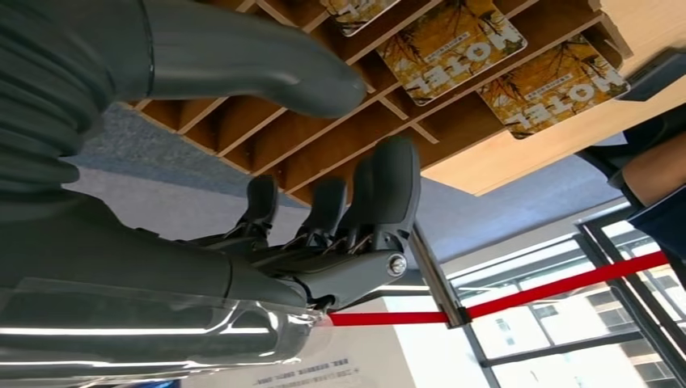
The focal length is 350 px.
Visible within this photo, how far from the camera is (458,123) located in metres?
0.206

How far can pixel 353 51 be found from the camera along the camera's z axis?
168 millimetres

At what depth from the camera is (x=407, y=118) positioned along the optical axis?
0.189 metres

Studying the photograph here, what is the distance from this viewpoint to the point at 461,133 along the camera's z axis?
204 mm

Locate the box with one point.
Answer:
[266, 121]

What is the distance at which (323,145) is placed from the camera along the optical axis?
21.4cm

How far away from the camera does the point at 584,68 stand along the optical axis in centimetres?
18.3

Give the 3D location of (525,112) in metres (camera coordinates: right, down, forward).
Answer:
(0.101, -0.047, 0.190)

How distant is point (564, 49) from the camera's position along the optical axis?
0.614 ft

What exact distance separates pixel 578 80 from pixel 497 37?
0.060 meters

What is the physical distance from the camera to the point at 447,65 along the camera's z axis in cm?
16.8

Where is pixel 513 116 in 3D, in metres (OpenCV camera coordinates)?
(0.095, -0.045, 0.192)

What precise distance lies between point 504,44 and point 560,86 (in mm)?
52

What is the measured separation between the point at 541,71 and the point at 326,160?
129 millimetres
